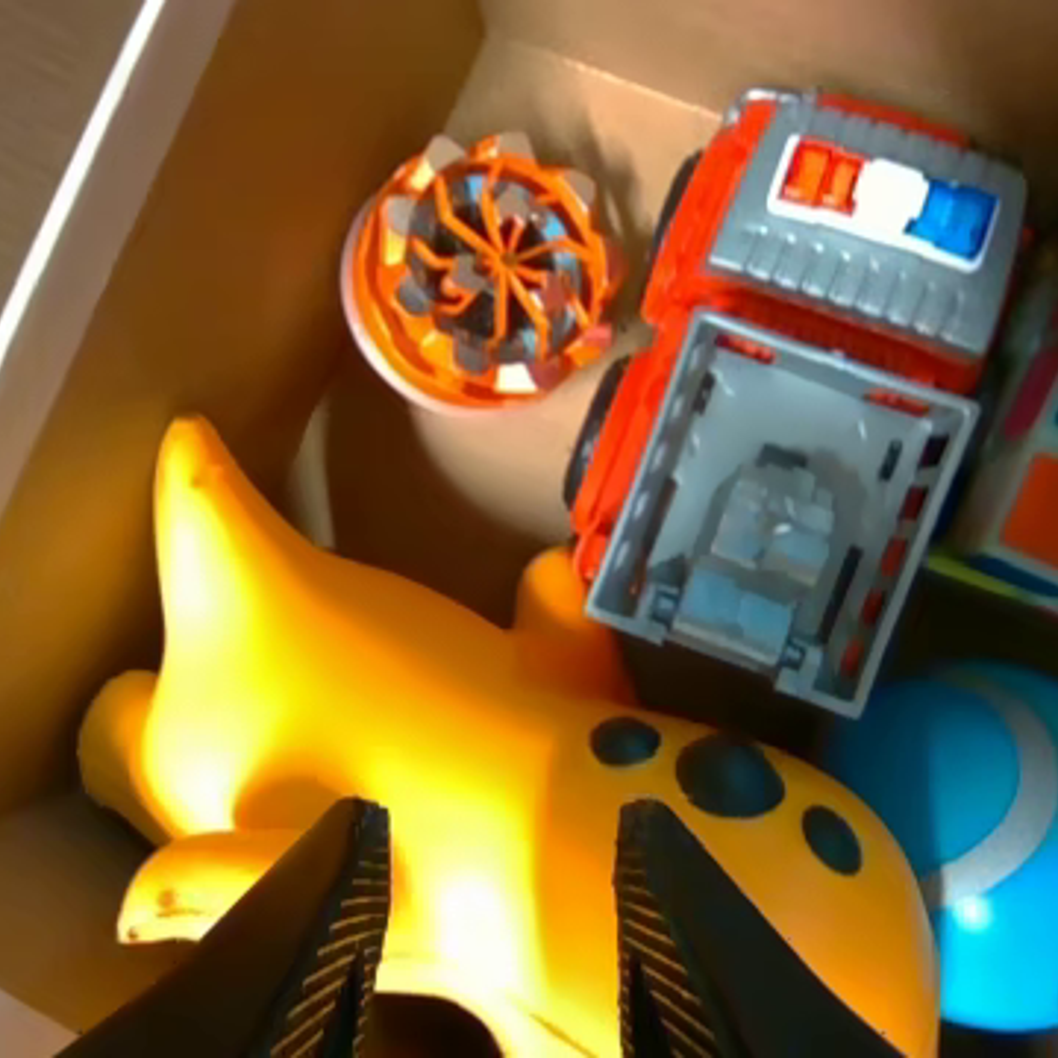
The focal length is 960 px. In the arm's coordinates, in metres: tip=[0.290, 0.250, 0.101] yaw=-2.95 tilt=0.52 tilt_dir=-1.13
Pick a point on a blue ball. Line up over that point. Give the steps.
Blue ball: pixel (1035, 839)
Spot straight below the gripper: (530, 807)
Offset right in the picture ≈ 0.072 m
Offset up in the picture ≈ -0.008 m
Picture right, in the arm's axes = (cos(yaw), sin(yaw)) = (cos(-2.95), sin(-2.95)) = (-0.982, -0.190)
Picture up, in the arm's axes = (-sin(yaw), cos(yaw)) = (0.190, -0.982)
Move = offset right · picture right + offset up · picture up = 0.072 · (-0.982, -0.190) + (-0.008) · (0.190, -0.982) = (-0.072, -0.006) m
New position = tip + move = (0.290, 0.250) + (-0.072, -0.006) = (0.218, 0.244) m
Distance to move = √((-0.072)² + (-0.006)²) = 0.072 m
Lined up before moving (within 0.02 m)? 0.072 ≥ 0.02, so no
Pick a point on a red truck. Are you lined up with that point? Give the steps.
Red truck: pixel (800, 442)
Spot straight below the gripper: (530, 807)
Offset right in the picture ≈ 0.036 m
Offset up in the picture ≈ 0.049 m
Picture right, in the arm's axes = (cos(yaw), sin(yaw)) = (cos(-2.95), sin(-2.95)) = (-0.982, -0.190)
Picture up, in the arm's axes = (-sin(yaw), cos(yaw)) = (0.190, -0.982)
Move = offset right · picture right + offset up · picture up = 0.036 · (-0.982, -0.190) + 0.049 · (0.190, -0.982) = (-0.026, -0.055) m
New position = tip + move = (0.290, 0.250) + (-0.026, -0.055) = (0.264, 0.195) m
Distance to move = √((-0.026)² + (-0.055)²) = 0.061 m
Lined up (within 0.02 m)? 0.061 ≥ 0.02, so no
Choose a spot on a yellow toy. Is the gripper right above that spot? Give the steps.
Yellow toy: pixel (418, 706)
Spot straight below the gripper: (530, 807)
Offset right in the picture ≈ -0.018 m
Offset up in the picture ≈ 0.012 m
Picture right, in the arm's axes = (cos(yaw), sin(yaw)) = (cos(-2.95), sin(-2.95)) = (-0.982, -0.190)
Picture up, in the arm's axes = (-sin(yaw), cos(yaw)) = (0.190, -0.982)
Move = offset right · picture right + offset up · picture up = -0.018 · (-0.982, -0.190) + 0.012 · (0.190, -0.982) = (0.020, -0.008) m
New position = tip + move = (0.290, 0.250) + (0.020, -0.008) = (0.310, 0.242) m
Distance to move = √(0.020² + (-0.008)²) = 0.022 m
Lined up (within 0.02 m)? 0.022 ≥ 0.02, so no
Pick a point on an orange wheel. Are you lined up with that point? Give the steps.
Orange wheel: pixel (483, 271)
Spot straight below the gripper: (530, 807)
Offset right in the picture ≈ -0.014 m
Offset up in the picture ≈ 0.088 m
Picture right, in the arm's axes = (cos(yaw), sin(yaw)) = (cos(-2.95), sin(-2.95)) = (-0.982, -0.190)
Picture up, in the arm's axes = (-sin(yaw), cos(yaw)) = (0.190, -0.982)
Move = offset right · picture right + offset up · picture up = -0.014 · (-0.982, -0.190) + 0.088 · (0.190, -0.982) = (0.030, -0.084) m
New position = tip + move = (0.290, 0.250) + (0.030, -0.084) = (0.320, 0.166) m
Distance to move = √(0.030² + (-0.084)²) = 0.089 m
Lined up (within 0.02 m)? 0.089 ≥ 0.02, so no
